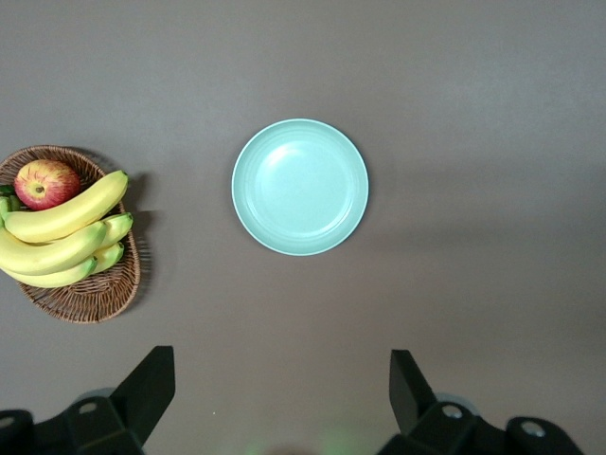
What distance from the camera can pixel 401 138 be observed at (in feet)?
1.763

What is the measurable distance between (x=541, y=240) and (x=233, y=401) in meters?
0.580

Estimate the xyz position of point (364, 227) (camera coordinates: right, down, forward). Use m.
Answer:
(0.090, -0.007, 0.569)

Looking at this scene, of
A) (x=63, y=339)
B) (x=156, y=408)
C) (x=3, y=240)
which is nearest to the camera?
(x=156, y=408)

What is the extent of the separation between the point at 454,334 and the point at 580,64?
0.437 metres

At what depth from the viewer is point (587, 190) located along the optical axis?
548 mm

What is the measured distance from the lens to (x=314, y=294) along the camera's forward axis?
598 mm

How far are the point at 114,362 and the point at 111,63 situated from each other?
0.488 meters

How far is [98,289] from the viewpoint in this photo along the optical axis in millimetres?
599

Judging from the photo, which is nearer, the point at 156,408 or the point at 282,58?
the point at 156,408

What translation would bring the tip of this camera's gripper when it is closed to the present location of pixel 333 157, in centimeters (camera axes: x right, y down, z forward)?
(5.1, -17.1, 37.6)

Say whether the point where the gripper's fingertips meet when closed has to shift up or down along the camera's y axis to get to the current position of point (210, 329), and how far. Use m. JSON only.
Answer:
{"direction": "down", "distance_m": 0.103}

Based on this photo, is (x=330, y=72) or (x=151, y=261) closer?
(x=330, y=72)

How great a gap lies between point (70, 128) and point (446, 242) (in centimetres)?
59.7

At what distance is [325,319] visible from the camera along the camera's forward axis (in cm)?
60.9

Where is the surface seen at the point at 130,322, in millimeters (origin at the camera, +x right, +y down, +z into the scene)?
(-298, 155, 619)

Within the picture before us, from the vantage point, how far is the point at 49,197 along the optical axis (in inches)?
19.64

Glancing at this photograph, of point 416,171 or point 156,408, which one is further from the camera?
point 416,171

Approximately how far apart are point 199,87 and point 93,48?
0.158 meters

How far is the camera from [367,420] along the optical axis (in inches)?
25.72

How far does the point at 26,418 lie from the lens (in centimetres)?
9.9

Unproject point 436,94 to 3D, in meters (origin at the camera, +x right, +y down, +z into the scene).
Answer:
(0.187, -0.196, 0.521)

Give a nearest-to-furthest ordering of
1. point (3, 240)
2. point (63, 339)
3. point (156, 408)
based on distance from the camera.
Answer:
point (156, 408), point (3, 240), point (63, 339)

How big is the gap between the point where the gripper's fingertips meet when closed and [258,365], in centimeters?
50.2

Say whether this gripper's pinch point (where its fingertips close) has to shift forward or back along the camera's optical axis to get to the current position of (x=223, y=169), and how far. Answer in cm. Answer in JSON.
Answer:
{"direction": "forward", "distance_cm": 38.9}

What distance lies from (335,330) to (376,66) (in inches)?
16.20

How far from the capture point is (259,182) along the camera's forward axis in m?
0.550
